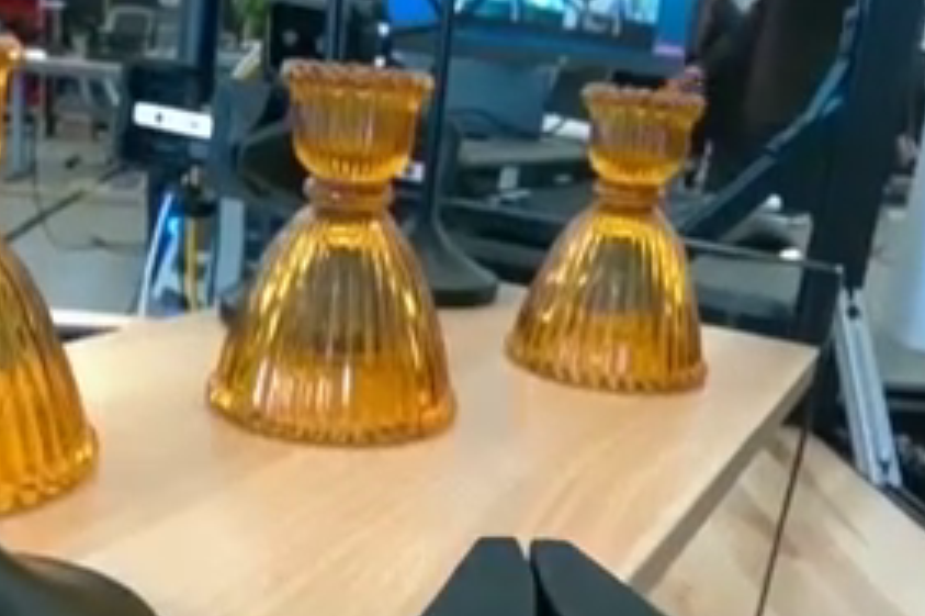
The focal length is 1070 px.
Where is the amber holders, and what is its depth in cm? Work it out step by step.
Location: (327, 275)
Endpoints: (330, 60), (330, 443)
Apparent size = 443 - 60 = 383 px
Physical size ≈ 9.8 cm
Distance from the camera = focal length * physical size / apparent size = 1070 * 9.8 / 383 = 27.4 cm
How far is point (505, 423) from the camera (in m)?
0.306
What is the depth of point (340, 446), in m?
0.275
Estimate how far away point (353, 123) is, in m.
0.274
